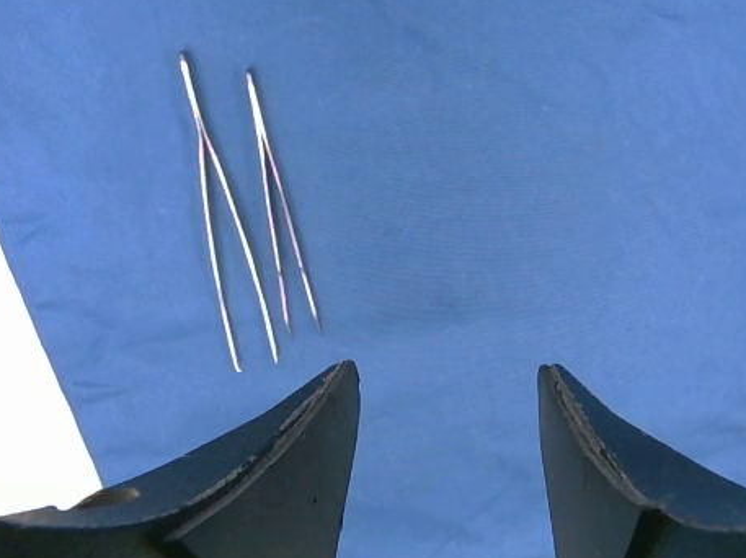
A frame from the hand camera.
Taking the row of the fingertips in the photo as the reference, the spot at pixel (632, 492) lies below it.
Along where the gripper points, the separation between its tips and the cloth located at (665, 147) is 0.17 meters.
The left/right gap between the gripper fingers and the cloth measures 0.10 meters right.
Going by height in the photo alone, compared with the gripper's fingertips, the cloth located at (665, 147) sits higher.
